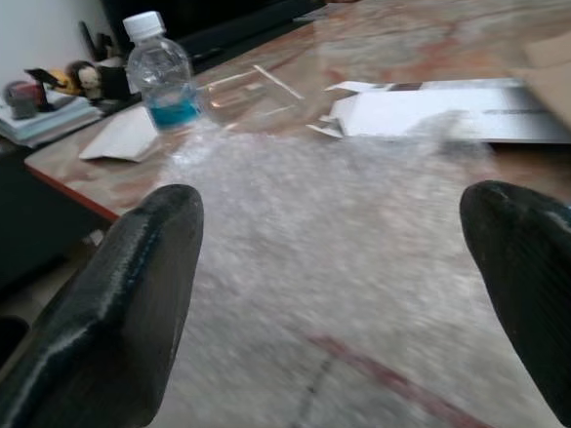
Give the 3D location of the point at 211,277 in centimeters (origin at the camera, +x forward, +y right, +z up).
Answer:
(22.6, -4.3, -3.6)

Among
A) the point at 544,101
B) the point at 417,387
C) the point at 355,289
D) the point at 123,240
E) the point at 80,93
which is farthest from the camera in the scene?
the point at 80,93

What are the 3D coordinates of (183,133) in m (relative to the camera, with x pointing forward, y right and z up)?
(0.363, -0.095, 0.075)

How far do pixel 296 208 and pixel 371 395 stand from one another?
0.418 ft

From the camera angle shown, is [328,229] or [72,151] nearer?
[328,229]

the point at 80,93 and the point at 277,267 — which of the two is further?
the point at 80,93

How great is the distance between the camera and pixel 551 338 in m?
0.07

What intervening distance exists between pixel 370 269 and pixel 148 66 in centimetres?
25.9

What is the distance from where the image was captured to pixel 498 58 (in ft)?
1.45

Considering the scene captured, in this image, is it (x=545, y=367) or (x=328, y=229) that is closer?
(x=545, y=367)

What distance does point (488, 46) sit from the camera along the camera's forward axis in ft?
1.60

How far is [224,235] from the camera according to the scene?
251 millimetres

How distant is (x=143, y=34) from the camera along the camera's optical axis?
32.5cm

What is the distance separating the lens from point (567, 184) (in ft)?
0.78

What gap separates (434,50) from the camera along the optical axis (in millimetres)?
514

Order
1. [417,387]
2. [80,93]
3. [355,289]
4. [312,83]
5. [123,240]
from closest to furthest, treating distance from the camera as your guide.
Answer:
[123,240] → [417,387] → [355,289] → [312,83] → [80,93]

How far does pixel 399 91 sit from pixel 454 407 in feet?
0.91

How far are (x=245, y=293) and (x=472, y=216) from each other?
0.14 meters

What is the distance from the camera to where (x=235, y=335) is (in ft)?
0.65

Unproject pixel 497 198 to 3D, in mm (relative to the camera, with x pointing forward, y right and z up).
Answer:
(86, 46, 3)

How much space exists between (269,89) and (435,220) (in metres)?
0.35

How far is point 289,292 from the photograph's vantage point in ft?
0.67

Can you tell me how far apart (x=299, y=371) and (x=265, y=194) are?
0.13 meters
